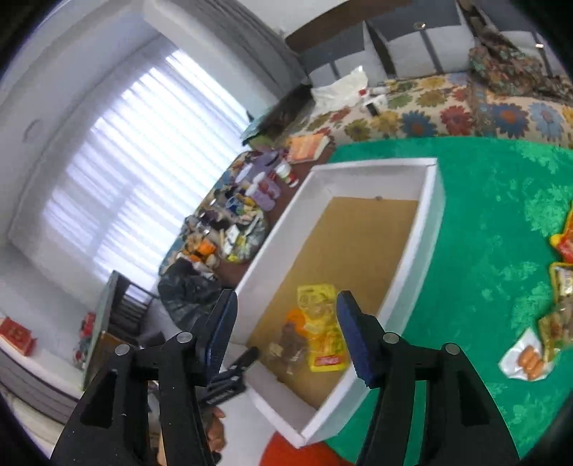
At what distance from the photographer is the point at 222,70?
134.0cm

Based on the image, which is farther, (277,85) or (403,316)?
(277,85)

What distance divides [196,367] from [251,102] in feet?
6.200

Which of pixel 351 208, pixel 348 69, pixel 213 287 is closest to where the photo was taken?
pixel 351 208

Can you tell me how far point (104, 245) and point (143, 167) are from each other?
1.089 metres

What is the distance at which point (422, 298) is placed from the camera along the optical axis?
293mm

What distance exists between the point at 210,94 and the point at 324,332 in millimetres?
3181

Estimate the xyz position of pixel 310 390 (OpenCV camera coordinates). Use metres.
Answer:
(0.048, 0.263, 0.312)

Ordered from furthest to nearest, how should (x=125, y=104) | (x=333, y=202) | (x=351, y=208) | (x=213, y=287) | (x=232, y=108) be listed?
(x=232, y=108)
(x=125, y=104)
(x=213, y=287)
(x=333, y=202)
(x=351, y=208)

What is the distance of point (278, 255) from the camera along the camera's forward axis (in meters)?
0.487

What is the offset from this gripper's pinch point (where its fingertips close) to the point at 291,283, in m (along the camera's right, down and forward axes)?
(0.018, 0.067, 0.369)

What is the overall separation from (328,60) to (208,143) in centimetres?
204.1

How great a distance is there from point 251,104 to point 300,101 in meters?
0.419

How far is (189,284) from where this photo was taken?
72.7 cm

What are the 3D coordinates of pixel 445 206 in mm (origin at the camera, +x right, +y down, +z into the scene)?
(314, -59, 341)

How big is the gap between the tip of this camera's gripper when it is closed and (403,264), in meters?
0.197

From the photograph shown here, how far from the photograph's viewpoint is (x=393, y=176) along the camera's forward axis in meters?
0.378

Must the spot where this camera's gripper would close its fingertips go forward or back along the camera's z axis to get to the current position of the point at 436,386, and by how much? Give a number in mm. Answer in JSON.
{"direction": "back", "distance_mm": 75}

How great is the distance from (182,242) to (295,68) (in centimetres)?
156.1

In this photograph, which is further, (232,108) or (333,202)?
(232,108)

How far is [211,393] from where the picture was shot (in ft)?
0.661

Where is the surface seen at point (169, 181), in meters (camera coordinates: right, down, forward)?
(-1.398, -0.695, 2.431)

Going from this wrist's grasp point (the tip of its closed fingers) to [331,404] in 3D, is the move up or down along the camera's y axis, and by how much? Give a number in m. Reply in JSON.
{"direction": "down", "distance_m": 0.161}

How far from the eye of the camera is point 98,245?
2.046 metres

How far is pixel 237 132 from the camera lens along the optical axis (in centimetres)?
281.2

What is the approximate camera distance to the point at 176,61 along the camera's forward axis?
2.042m

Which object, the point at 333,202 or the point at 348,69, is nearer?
the point at 333,202
